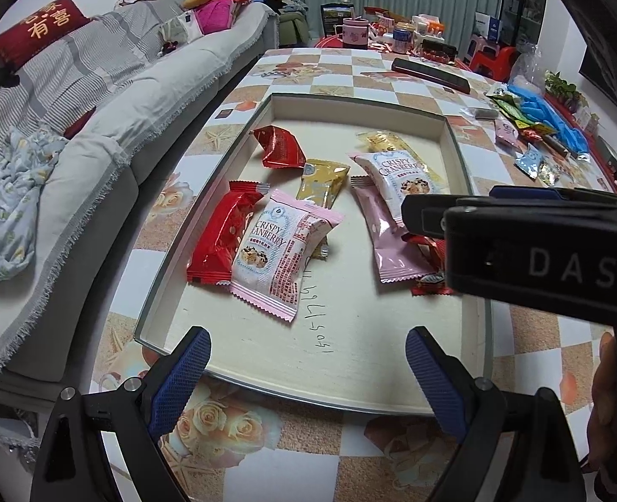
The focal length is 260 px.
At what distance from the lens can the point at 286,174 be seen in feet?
0.747

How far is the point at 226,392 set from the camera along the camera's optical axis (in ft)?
0.447

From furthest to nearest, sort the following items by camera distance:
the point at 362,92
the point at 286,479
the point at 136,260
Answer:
the point at 362,92 → the point at 136,260 → the point at 286,479

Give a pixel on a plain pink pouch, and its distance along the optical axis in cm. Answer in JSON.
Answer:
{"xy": [392, 240], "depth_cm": 17.0}

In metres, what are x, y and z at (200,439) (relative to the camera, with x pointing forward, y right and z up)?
(0.118, -0.066, -0.114)

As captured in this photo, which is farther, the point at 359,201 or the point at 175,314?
the point at 359,201

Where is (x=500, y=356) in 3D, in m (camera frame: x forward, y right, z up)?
(0.138, 0.139, -0.075)

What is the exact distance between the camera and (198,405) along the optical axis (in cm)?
13.0

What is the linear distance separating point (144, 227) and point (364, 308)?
20.6 cm

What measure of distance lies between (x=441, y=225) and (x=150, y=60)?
186.9 centimetres

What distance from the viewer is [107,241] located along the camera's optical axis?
683 mm

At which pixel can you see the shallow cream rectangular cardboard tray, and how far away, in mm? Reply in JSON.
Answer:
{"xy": [398, 109], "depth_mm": 246}

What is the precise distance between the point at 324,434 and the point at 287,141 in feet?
0.746

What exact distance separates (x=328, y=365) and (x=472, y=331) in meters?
0.095

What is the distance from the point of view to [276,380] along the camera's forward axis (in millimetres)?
140

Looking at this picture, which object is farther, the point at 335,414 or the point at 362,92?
the point at 362,92

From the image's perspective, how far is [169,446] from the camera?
112mm

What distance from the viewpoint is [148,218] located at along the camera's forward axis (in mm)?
215

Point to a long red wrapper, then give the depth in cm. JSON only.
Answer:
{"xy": [222, 238], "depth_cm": 17.1}

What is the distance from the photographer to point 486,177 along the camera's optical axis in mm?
231
